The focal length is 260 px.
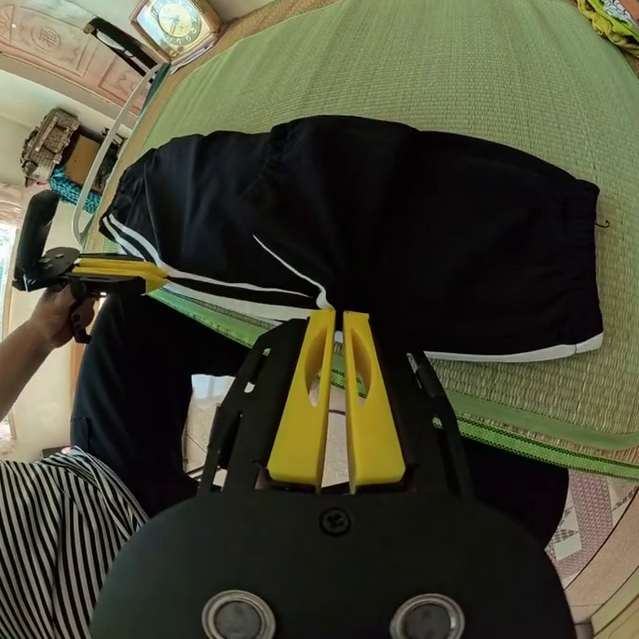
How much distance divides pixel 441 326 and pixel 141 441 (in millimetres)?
447

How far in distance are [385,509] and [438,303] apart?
0.157 metres

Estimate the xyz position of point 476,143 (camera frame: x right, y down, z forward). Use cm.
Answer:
(13.2, -15.1, 16.9)

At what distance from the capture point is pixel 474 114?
0.176m

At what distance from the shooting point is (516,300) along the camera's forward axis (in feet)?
0.485

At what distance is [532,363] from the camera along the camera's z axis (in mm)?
141

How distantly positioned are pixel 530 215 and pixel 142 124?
1163 mm

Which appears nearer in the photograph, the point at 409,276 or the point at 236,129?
the point at 409,276

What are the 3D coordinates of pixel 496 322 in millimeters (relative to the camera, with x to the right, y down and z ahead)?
(121, 2, 154)

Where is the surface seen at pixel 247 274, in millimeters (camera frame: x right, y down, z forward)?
(-75, -46, 263)

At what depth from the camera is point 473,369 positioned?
16.4 centimetres

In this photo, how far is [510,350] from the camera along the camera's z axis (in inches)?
5.76

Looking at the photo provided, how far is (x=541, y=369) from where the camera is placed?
0.137m

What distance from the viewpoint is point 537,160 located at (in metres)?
0.143

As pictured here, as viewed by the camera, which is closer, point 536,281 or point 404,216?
point 536,281

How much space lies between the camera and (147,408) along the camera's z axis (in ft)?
1.211

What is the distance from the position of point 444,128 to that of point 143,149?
2.679 feet

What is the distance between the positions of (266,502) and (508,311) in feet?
0.591

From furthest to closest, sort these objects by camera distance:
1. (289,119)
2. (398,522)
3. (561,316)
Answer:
(289,119), (561,316), (398,522)

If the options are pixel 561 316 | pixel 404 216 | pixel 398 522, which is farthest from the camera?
pixel 404 216

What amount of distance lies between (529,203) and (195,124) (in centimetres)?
60.5

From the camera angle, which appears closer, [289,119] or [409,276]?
[409,276]

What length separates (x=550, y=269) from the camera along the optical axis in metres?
0.137
